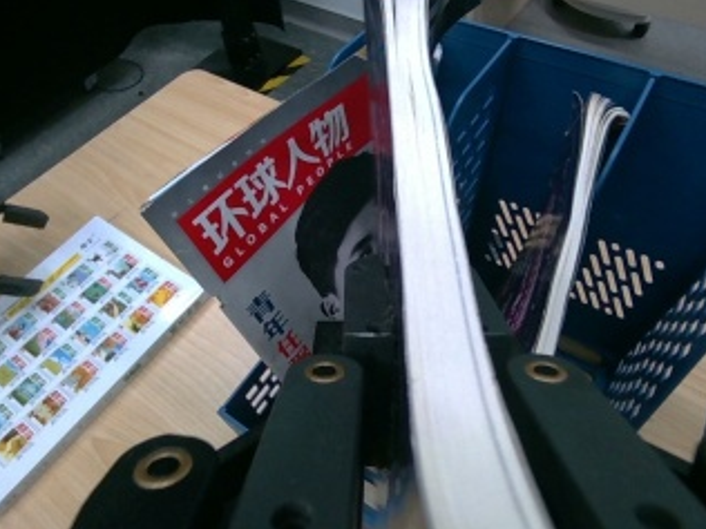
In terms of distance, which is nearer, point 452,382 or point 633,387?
point 452,382

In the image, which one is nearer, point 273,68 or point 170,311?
point 170,311

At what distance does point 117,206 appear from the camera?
24.16 inches

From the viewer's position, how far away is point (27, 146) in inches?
65.15

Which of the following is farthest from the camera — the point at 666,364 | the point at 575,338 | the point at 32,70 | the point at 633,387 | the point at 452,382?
the point at 32,70

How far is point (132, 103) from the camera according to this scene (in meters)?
1.75

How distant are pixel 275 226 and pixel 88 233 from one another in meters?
0.37

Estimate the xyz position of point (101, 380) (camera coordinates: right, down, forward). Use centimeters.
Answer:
(-23.7, 11.0, 46.2)

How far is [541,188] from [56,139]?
177.7 cm

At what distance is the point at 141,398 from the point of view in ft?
1.53

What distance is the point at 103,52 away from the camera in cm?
172.4

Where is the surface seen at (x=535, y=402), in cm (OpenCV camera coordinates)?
(2.4, 1.9, 6.4)

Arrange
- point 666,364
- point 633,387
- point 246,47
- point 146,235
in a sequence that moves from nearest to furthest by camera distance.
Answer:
point 666,364
point 633,387
point 146,235
point 246,47

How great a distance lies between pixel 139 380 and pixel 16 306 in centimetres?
16.7

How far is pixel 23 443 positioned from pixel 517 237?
0.47 metres

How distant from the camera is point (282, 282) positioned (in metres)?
0.32

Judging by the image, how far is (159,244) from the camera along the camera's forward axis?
574 mm

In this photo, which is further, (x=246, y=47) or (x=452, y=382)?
(x=246, y=47)

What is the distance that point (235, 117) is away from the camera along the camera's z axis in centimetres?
69.7

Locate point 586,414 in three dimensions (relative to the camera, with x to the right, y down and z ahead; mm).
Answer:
(30, 19, 61)

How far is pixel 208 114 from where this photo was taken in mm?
704

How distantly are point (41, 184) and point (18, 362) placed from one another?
277mm

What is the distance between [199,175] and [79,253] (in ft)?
1.22
